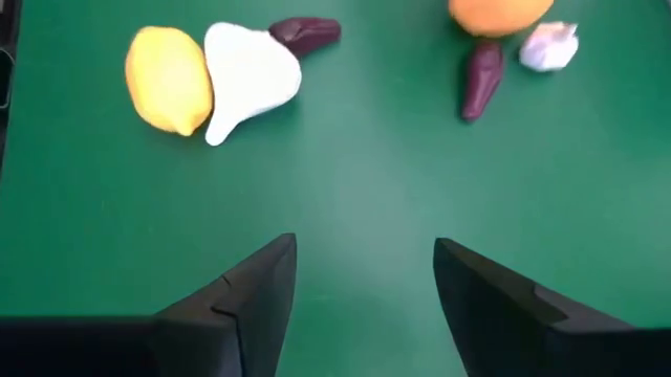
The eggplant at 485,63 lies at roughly 23.1 centimeters from the camera.
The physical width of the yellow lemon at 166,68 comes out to 4.4 centimeters.
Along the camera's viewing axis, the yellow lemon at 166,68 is 18.9 centimeters out.
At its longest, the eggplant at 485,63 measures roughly 5.3 centimeters.
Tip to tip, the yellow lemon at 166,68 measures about 6.5 centimeters.
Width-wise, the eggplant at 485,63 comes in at 2.1 centimeters.
